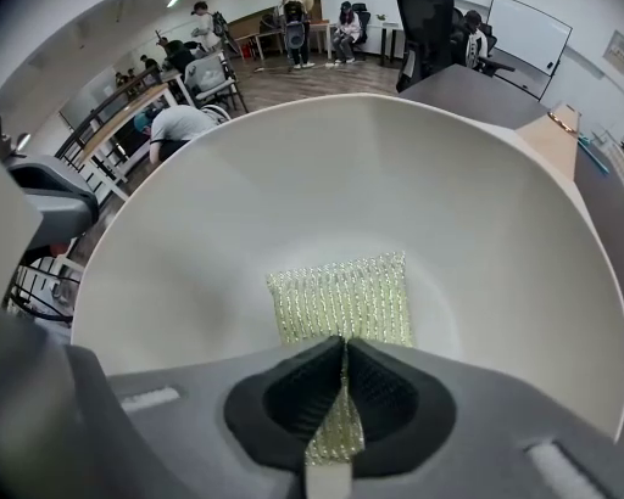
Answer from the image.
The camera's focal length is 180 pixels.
Query: What's the range from the camera to the spot at pixel (240,337)? Round it.
Result: About 13 centimetres
Query: What's the camera's distance to the spot at pixel (380,146)? Round it.
Result: About 11 centimetres
Query: Estimate how far from the lens the spot at pixel (484,160) is. Round it.
Result: About 7 centimetres
Query: For this image, determine the depth of the spot at pixel (463,231). Round it.
Result: About 10 centimetres
